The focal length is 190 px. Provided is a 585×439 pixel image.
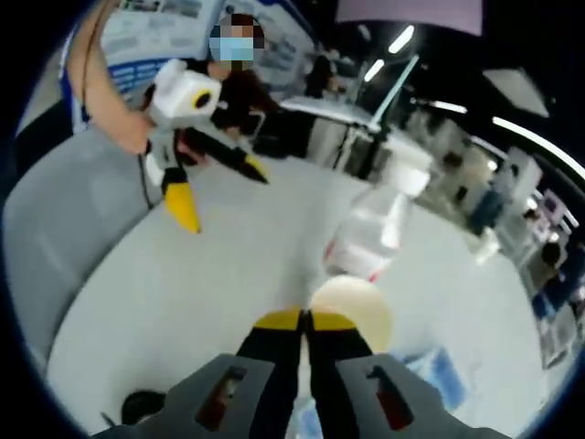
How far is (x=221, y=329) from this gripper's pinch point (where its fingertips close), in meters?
0.110

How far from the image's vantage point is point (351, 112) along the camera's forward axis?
508mm

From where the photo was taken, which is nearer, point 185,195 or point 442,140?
point 185,195

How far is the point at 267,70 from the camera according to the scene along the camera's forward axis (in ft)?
7.388

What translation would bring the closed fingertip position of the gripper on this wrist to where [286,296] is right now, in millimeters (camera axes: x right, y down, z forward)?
(-29, 28, 83)

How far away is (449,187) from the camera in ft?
11.190

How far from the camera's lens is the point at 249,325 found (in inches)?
6.85

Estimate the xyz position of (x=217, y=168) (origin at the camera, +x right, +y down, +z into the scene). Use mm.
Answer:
(-183, -118, 379)

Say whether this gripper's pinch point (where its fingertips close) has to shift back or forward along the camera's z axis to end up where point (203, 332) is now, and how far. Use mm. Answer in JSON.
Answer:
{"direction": "forward", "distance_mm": 25}

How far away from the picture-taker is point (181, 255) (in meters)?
0.209

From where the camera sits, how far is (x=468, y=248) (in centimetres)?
41.3

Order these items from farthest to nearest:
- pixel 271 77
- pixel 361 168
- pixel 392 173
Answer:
pixel 271 77 → pixel 361 168 → pixel 392 173

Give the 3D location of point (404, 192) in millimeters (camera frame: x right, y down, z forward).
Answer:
(68, -21, 115)

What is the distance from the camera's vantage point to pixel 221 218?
10.84 inches

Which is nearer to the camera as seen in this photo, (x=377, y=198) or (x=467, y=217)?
(x=377, y=198)

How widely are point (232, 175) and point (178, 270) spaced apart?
23.6 cm

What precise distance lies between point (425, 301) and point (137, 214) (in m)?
0.490

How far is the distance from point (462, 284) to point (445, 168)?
182.97 inches

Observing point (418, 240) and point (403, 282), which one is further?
point (418, 240)

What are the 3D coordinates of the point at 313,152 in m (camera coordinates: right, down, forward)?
(0.106, -0.688, 1.790)

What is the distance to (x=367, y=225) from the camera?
0.131 m

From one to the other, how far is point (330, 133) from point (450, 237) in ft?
4.726

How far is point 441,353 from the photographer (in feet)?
0.527

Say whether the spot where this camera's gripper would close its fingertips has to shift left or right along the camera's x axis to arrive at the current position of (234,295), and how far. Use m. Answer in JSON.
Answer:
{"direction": "left", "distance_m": 0.086}

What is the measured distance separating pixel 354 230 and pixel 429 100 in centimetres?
493.8

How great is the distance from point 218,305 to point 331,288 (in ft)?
0.410

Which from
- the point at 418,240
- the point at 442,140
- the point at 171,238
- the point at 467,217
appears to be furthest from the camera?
the point at 442,140
